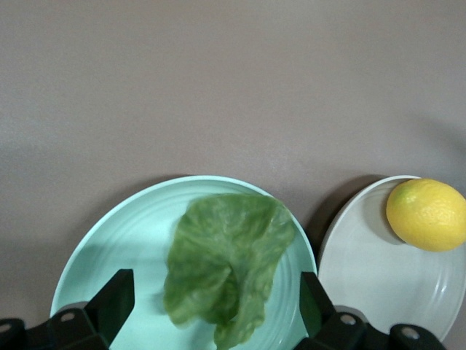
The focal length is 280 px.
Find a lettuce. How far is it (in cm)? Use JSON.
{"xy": [227, 265], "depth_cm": 21.2}
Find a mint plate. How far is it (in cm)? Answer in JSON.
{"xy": [110, 241], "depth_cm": 18.7}
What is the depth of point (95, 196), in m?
0.20
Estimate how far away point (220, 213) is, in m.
0.21
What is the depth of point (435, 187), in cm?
25.4
